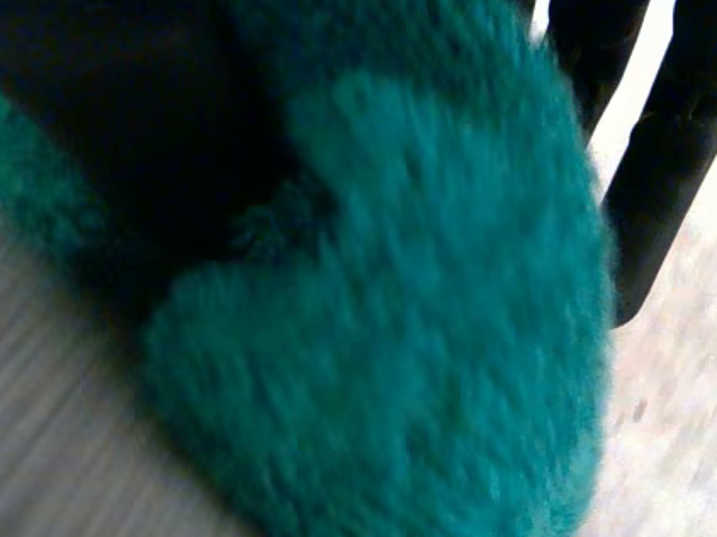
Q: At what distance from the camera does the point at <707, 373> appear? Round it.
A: About 0.48 meters.
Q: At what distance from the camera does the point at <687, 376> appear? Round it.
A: About 0.48 meters.
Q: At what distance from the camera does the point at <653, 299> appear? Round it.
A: About 0.51 meters.
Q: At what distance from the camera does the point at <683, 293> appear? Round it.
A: About 0.51 meters.
